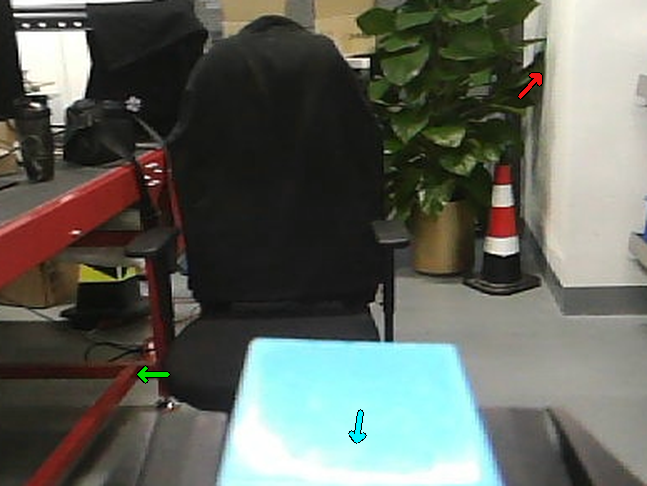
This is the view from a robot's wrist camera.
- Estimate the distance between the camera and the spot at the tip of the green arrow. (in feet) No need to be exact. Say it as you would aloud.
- eight feet
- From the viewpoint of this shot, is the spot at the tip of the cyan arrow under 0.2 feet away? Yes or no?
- no
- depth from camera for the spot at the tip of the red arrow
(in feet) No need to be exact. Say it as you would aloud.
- eleven feet
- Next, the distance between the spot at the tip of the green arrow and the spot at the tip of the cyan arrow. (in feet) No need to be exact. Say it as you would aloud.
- eight feet
